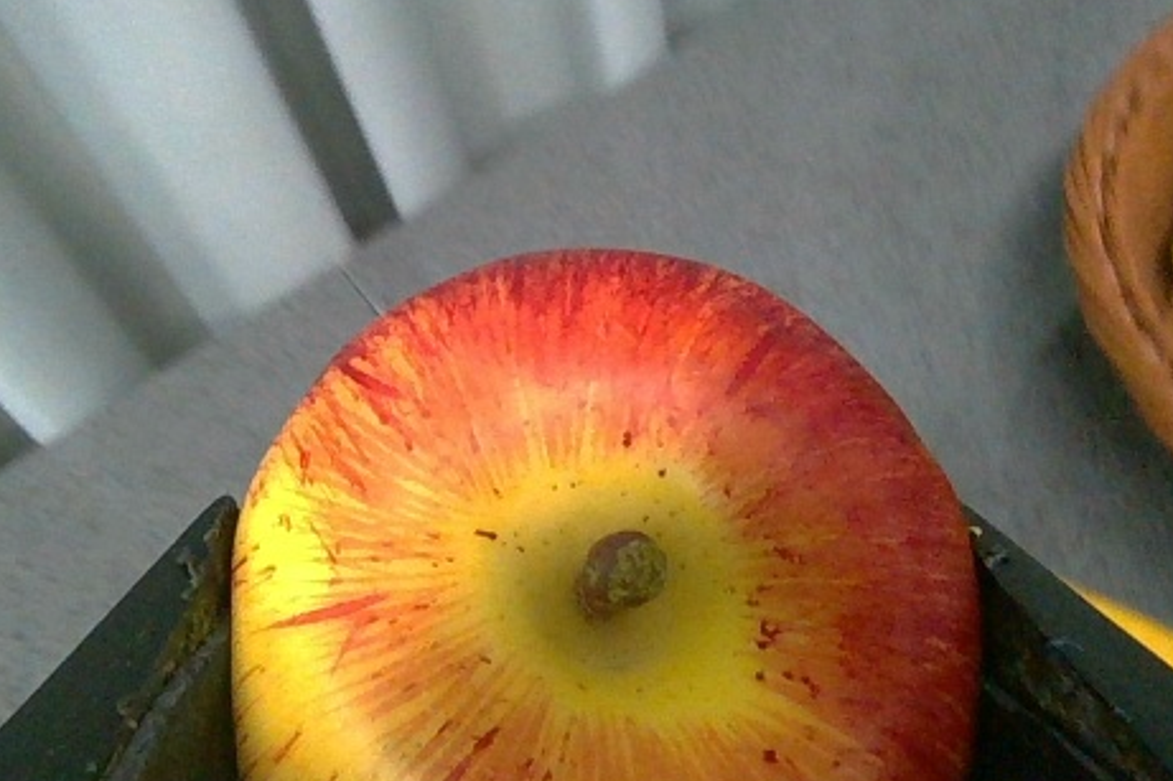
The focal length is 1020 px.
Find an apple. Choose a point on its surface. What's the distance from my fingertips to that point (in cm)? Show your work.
Where the fingertips would meet: at (562, 514), depth ≈ 10.2 cm
Apple: at (601, 566), depth ≈ 7.8 cm
Ahead = object depth - fingertip depth = 7.8 - 10.2 = -2.4 cm
Right of the fingertips ≈ 0.1 cm
Down from the fingertips ≈ -0.1 cm
Straight-line distance = sqrt(ahead^2 + right^2 + down^2) = sqrt((-2.4)^2 + 0.1^2 + (-0.1)^2) = 2.4 cm
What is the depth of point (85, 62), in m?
0.36
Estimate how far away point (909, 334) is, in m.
0.34
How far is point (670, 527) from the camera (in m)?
0.08
